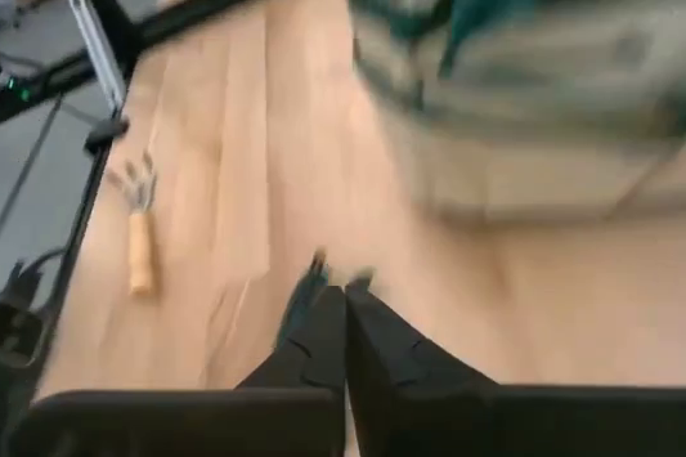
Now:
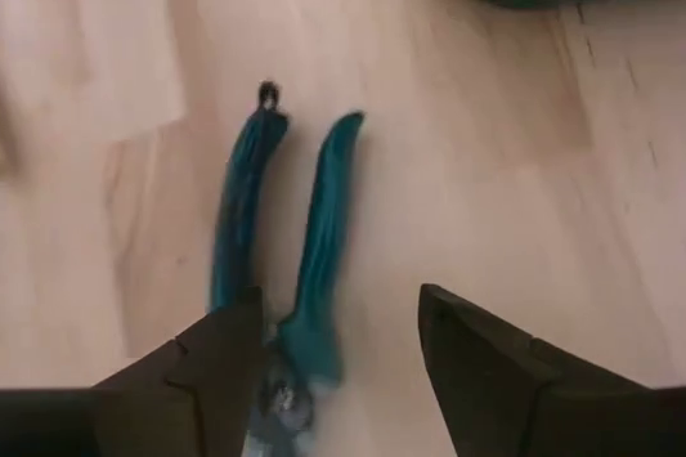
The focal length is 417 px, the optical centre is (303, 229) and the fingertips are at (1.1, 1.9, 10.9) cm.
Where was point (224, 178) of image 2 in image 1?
[284, 308]
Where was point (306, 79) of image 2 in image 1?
[342, 253]
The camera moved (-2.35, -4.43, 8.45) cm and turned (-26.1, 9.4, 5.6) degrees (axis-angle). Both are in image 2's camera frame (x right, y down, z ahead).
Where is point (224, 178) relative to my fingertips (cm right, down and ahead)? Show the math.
In image 1: (284, 308)
Lens distortion: small
With the camera's turn undone = (284, 308) rotated by (26.1, -9.4, -5.6) degrees = (211, 119)
Parallax in y = 119 - 178 = -59 px
Pixels from centre = 119 - 229 = -110 px
Depth = (focal length × move down - pixels from centre × move ahead) / parallax = (417 × (-4.43) - (-110) × 8.45) / (-59) = (-1847.31 - (-929.5)) / (-59) = -917.81 / (-59) = 15.6 cm
Right of the camera = (x - centre x) × depth / focal length = (224 - 303) × 15.6 / 417 = -3.0 cm
Down from the camera = (y - centre y) × depth / focal length = (178 - 229) × 15.6 / 417 = -1.9 cm
Offset = (right, down, depth) - fingertips = (-3.0, -1.9, 15.6) - (1.1, 1.9, 10.9) = (-4.1, -3.8, 4.7) cm
Between the fingers? no
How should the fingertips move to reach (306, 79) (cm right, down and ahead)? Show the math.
In image 1: (342, 253)
Lens distortion: small
With the camera's turn undone = (342, 253) rotated by (26.1, -9.4, -5.6) degrees = (265, 53)
Parallax in x = 265 - 306 = -41 px
Pixels from centre = 265 - 303 = -38 px
Depth = (focal length × move right - pixels from centre × move ahead) / parallax = (417 × (-2.35) - (-38) × 8.45) / (-41) = (-979.95 - (-321.1)) / (-41) = -658.85 / (-41) = 16.1 cm
Right of the camera = (x - centre x) × depth / focal length = (306 - 303) × 16.1 / 417 = 0.1 cm
Down from the camera = (y - centre y) × depth / focal length = (79 - 229) × 16.1 / 417 = -5.8 cm
Offset = (right, down, depth) - fingertips = (0.1, -5.8, 16.1) - (1.1, 1.9, 10.9) = (-1.0, -7.7, 5.2) cm
Between the fingers? no
